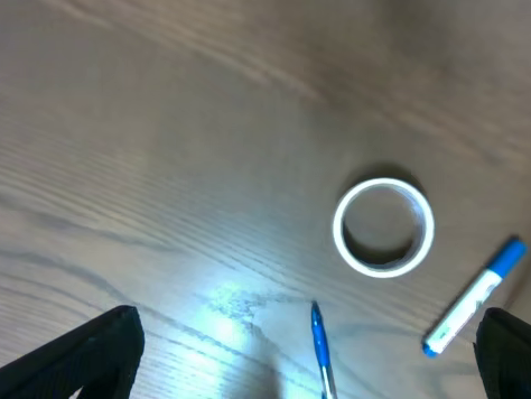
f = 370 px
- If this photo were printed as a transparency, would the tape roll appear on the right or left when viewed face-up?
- Right.
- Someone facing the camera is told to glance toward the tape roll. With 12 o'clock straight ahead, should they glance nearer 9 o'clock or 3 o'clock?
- 9 o'clock.
